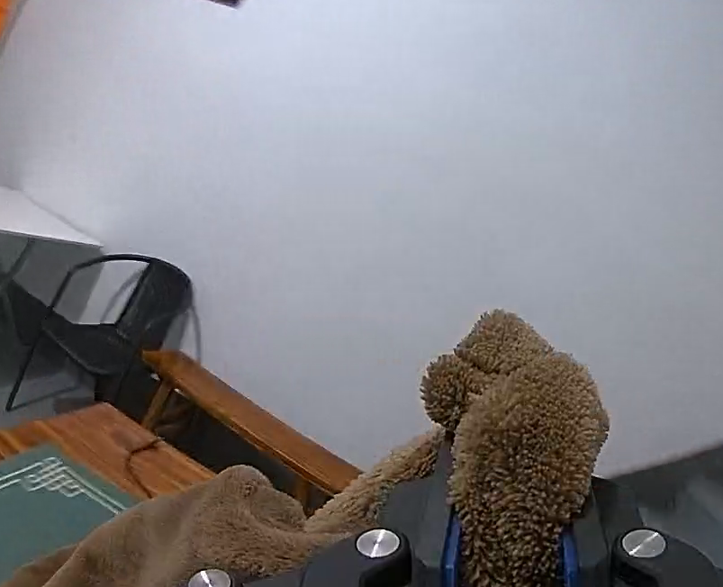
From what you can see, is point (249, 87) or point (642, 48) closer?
point (642, 48)

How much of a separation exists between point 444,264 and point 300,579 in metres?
1.962

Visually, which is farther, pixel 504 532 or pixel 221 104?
pixel 221 104

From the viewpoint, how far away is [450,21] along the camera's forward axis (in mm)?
2004

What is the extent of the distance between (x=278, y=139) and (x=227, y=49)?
519 millimetres

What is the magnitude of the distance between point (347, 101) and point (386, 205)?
1.479 ft

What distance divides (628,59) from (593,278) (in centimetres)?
90.2

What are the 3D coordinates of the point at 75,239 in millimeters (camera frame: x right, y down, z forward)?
(-1244, -216, 2139)

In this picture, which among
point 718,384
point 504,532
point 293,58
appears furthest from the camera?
point 293,58

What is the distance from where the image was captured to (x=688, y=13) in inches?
71.25

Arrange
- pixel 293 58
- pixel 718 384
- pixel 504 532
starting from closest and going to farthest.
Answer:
pixel 504 532 → pixel 718 384 → pixel 293 58

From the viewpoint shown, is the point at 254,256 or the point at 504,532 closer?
the point at 504,532

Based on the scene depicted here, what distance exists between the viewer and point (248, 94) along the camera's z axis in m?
2.170

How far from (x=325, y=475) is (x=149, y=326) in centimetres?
93.2

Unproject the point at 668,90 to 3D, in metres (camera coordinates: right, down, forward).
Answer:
(1.165, -0.820, 1.832)

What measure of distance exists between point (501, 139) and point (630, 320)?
837 mm

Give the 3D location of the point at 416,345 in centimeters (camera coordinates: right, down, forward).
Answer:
(20.0, 19.0, 203.0)

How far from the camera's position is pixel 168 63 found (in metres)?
2.260

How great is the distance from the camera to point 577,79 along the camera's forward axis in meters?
1.905

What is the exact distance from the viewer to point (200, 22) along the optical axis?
2.231 metres

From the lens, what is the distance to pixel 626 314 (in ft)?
6.154

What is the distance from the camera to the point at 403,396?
203.9 centimetres

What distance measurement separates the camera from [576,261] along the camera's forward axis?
1.911 metres
